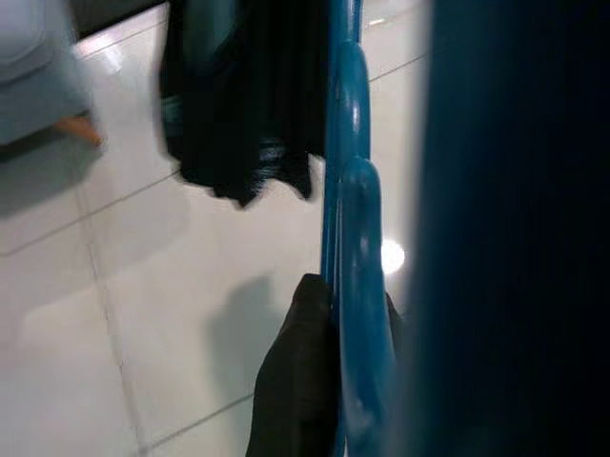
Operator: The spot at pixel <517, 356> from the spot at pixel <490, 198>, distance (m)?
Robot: I get 0.048 m.
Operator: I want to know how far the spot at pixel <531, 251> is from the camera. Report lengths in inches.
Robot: About 3.8 in from the camera.
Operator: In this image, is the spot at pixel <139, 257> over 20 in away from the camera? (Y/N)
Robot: Y
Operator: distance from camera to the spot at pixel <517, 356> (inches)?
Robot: Maybe 3.3 in.
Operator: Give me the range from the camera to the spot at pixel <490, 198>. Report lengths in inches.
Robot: Approximately 4.5 in.
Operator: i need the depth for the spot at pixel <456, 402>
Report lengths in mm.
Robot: Its depth is about 84 mm.
